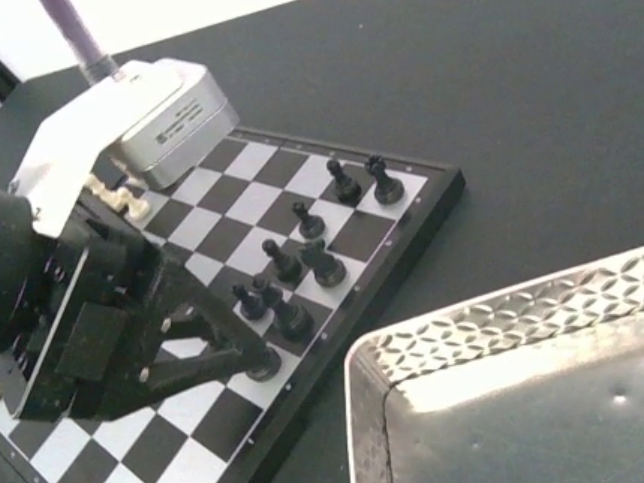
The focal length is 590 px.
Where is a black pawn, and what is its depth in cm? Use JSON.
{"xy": [388, 192], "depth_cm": 33.3}
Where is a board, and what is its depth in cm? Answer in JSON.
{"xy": [204, 447], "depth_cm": 29.5}
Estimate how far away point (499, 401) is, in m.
0.263
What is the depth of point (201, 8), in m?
0.621
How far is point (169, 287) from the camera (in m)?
0.211
